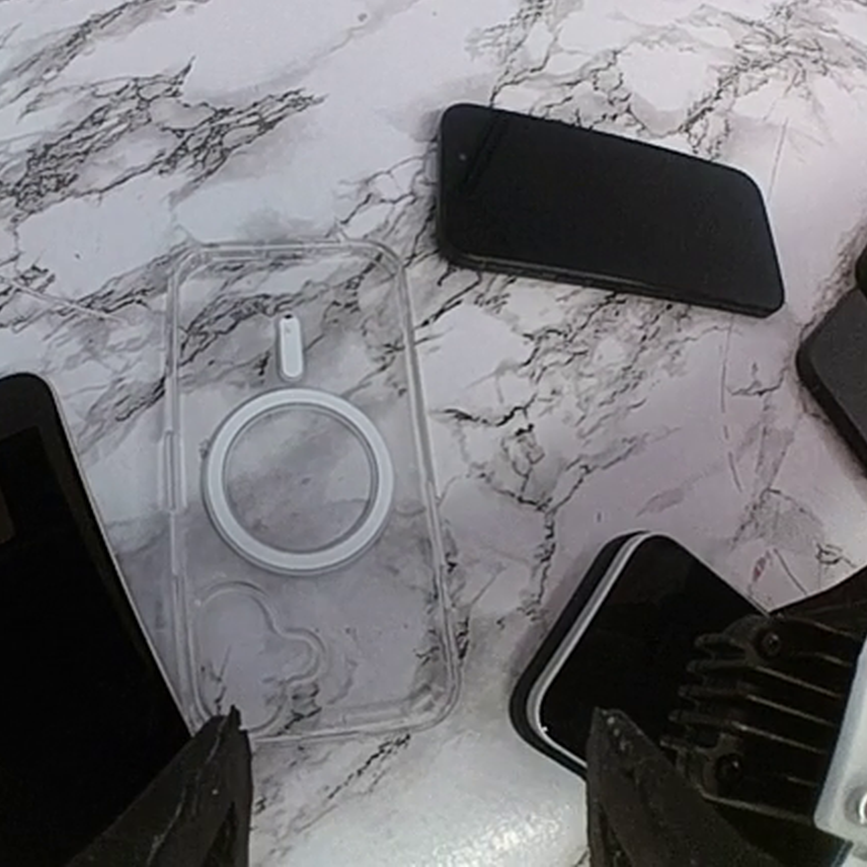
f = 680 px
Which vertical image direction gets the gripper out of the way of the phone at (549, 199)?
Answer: down
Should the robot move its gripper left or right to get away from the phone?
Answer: left
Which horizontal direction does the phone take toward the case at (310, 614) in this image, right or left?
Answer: left
